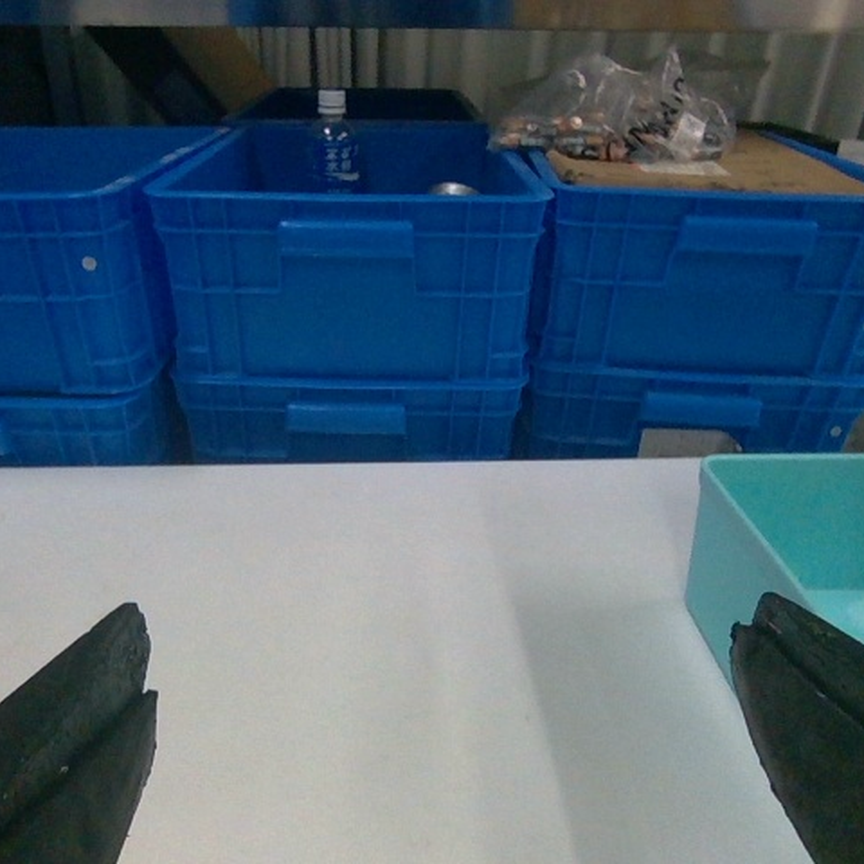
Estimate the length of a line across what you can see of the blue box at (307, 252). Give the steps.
Real span ≈ 29.2 cm
Edge pixels: (166, 252), (533, 252)
Apparent span = 533 − 166 = 367 px
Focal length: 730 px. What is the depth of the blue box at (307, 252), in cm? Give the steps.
Depth = focal length × real span ÷ apparent span = 730 × 29.2 ÷ 367 = 58.1 cm
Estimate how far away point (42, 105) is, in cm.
111.1
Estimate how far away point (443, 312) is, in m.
0.60
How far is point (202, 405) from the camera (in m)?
0.65
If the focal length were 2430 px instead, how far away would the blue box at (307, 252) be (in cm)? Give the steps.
Depth = focal length × real span ÷ apparent span = 2430 × 29.2 ÷ 367 = 193.3 cm
